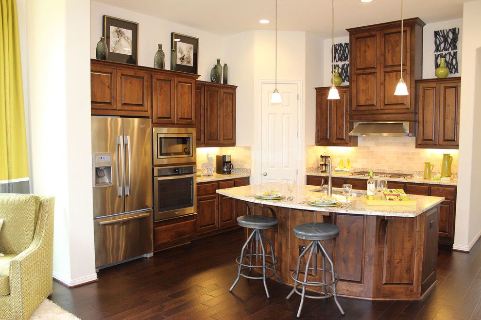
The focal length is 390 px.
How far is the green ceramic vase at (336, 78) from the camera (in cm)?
687.1
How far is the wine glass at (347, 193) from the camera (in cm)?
385.7
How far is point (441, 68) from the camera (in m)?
5.820
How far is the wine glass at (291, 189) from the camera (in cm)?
413.3
